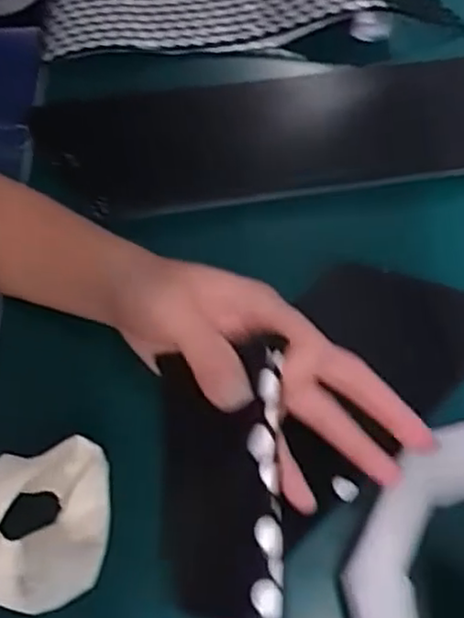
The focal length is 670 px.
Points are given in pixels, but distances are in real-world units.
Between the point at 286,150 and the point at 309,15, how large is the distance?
10.3cm

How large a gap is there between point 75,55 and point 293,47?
0.545 feet

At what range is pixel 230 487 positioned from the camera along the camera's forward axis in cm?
40.8

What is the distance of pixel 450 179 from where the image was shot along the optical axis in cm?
43.6

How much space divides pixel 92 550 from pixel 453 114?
387 millimetres

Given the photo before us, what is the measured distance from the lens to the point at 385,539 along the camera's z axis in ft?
1.030

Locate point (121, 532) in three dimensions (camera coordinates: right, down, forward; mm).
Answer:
(-66, 134, 409)

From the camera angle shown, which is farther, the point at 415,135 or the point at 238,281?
the point at 415,135

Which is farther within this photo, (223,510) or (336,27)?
(336,27)

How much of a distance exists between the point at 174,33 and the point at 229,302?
0.320 m

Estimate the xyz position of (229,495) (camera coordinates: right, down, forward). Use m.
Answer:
(-0.001, 0.112, 0.407)

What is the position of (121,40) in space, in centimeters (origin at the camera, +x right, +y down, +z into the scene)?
(-8.5, -20.7, 51.4)

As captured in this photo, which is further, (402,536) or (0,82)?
(0,82)

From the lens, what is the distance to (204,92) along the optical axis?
48.1 cm

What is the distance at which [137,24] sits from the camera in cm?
52.4

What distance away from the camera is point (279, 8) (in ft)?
1.680

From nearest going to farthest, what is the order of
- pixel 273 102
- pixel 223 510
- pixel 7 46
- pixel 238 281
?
pixel 238 281
pixel 223 510
pixel 273 102
pixel 7 46

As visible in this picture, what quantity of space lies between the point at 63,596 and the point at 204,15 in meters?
0.421

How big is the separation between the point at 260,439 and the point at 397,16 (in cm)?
38.9

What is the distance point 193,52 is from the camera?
1.681 ft

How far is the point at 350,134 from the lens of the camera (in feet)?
1.654

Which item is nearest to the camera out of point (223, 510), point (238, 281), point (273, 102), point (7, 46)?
point (238, 281)

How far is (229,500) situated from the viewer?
40.6 centimetres
